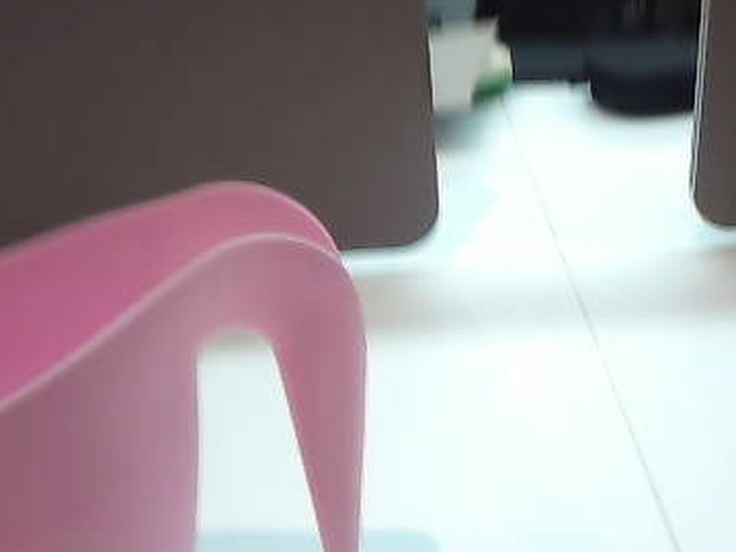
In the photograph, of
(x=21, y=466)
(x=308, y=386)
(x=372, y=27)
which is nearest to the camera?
(x=21, y=466)

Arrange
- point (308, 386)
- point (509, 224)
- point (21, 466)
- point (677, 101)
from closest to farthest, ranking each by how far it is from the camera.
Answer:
point (21, 466)
point (308, 386)
point (509, 224)
point (677, 101)

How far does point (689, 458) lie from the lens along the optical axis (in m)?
0.496

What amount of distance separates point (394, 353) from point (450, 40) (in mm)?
688

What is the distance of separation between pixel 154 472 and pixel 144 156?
422 millimetres

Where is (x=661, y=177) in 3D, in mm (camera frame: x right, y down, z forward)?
(284, -96, 885)

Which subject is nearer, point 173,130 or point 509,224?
point 173,130

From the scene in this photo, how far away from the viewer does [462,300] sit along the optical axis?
69.4 cm

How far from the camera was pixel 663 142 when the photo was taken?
38.56 inches

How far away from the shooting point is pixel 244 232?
1.142ft

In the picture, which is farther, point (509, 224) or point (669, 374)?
point (509, 224)

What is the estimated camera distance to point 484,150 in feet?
3.295

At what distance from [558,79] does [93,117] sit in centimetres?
73.6

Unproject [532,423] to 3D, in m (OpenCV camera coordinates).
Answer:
(0.097, 0.087, 0.542)

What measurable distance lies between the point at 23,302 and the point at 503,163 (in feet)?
2.193

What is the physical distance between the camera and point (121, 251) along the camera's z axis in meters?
0.362

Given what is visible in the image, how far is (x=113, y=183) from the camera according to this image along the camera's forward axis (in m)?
0.693

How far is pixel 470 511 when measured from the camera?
478 millimetres

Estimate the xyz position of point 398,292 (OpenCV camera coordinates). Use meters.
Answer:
(0.024, 0.013, 0.715)

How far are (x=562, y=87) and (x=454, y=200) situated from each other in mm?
406

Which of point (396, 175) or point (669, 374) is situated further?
point (396, 175)

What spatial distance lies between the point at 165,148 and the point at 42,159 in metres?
0.082

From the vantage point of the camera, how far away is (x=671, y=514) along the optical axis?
458mm
